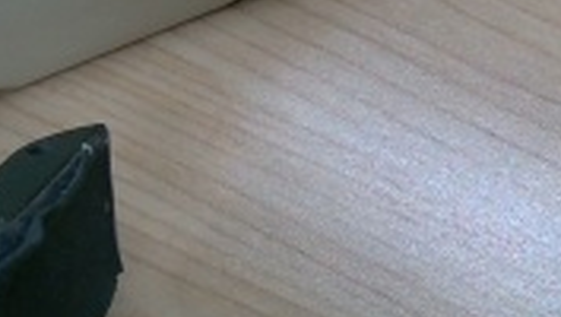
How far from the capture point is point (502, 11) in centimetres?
12.1

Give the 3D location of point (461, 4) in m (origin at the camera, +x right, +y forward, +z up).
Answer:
(0.033, 0.123, 0.028)

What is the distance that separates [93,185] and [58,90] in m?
0.054

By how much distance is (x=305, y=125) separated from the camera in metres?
0.120

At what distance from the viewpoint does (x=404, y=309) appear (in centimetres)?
10.5

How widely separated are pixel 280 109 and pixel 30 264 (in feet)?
0.199

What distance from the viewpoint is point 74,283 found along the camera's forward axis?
82 millimetres

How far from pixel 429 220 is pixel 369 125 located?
0.020 metres

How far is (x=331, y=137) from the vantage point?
119 mm

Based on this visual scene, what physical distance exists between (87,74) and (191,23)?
2.2cm

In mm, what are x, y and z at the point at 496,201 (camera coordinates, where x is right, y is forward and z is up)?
(35, 109, -7)

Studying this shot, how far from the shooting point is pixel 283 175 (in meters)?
0.118

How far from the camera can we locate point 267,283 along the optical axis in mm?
111

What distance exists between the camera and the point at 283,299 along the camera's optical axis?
0.110 meters

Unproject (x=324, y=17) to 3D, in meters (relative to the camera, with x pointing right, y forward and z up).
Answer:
(0.009, 0.128, 0.027)

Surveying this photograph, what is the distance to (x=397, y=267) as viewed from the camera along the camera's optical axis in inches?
4.25

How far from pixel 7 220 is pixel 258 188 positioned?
5.2 centimetres

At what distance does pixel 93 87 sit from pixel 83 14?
16 millimetres
